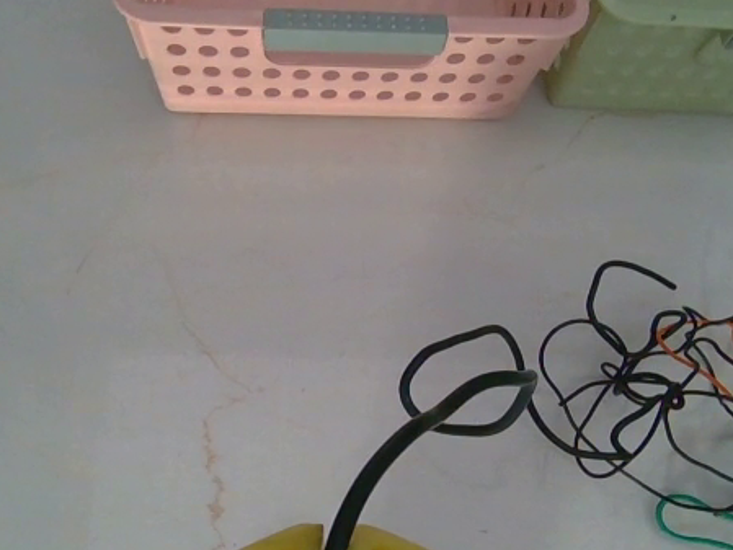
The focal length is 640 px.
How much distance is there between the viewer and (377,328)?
1.041 ft

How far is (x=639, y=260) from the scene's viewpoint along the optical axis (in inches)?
13.72

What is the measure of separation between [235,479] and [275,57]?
0.638 feet

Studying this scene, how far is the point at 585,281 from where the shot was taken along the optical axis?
340 millimetres

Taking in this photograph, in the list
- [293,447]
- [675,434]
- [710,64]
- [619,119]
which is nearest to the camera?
[293,447]

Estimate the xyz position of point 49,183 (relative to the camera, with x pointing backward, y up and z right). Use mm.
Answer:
(-328, 48, -165)

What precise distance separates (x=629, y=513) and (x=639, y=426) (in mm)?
41

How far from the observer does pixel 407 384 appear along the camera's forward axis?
308 mm

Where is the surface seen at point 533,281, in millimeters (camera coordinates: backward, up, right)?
(-336, -4, 85)

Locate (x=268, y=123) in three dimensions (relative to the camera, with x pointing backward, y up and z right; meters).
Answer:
(-0.355, 0.083, -0.054)

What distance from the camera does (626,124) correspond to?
38.0 cm

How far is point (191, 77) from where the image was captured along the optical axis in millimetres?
316

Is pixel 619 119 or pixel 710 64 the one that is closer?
pixel 710 64

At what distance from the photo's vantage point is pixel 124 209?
1.072ft

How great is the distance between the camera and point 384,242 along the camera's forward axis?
33.6cm

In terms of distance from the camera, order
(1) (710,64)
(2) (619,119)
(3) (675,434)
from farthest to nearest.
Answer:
1. (2) (619,119)
2. (1) (710,64)
3. (3) (675,434)

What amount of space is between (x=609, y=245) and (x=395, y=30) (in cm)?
16.1

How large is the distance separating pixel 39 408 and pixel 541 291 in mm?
251

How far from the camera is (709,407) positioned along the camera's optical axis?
1.054 ft

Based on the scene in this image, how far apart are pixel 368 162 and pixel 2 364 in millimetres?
211

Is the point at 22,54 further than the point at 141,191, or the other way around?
the point at 22,54

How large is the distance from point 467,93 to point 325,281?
4.81 inches
